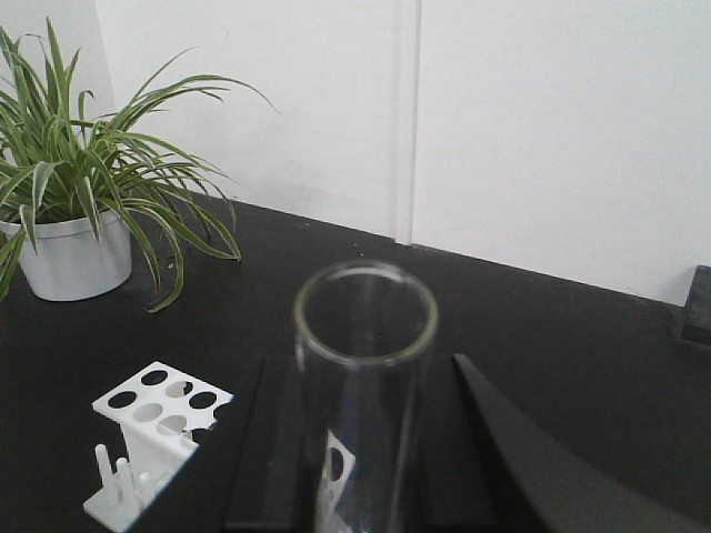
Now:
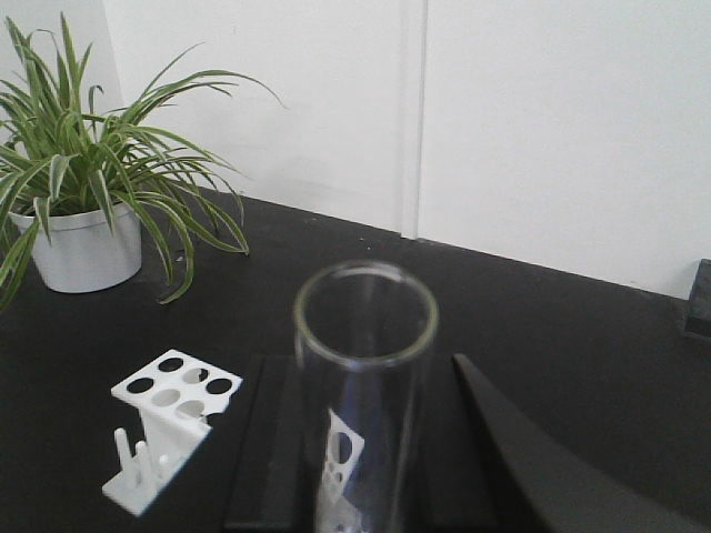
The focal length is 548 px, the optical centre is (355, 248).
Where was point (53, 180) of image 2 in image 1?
[36, 188]
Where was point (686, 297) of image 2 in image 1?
[682, 303]
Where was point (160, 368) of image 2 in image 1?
[143, 381]
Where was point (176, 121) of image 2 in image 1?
[166, 127]
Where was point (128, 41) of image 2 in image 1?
[119, 46]
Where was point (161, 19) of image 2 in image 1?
[153, 23]
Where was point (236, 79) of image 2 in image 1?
[227, 84]
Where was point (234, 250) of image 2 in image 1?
[227, 257]
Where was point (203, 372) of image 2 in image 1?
[188, 385]
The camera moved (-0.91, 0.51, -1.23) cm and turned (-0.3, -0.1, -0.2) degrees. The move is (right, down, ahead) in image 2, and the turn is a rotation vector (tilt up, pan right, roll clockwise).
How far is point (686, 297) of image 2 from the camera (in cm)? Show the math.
Match in image 1: (682, 303)
Lens distortion: small
Without the rotation = (682, 303) rotated by (0.3, 0.1, 0.2) degrees = (683, 301)
Parallax in y = 301 - 297 = 4 px, too small to triangulate
Depth ≈ 78.9 cm
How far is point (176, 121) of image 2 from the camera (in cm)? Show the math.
Match in image 1: (166, 127)
Lens distortion: small
Without the rotation = (166, 127) rotated by (0.3, 0.1, 0.2) degrees = (167, 123)
Parallax in x = 167 - 176 = -9 px, too small to triangulate
Depth ≈ 119.3 cm
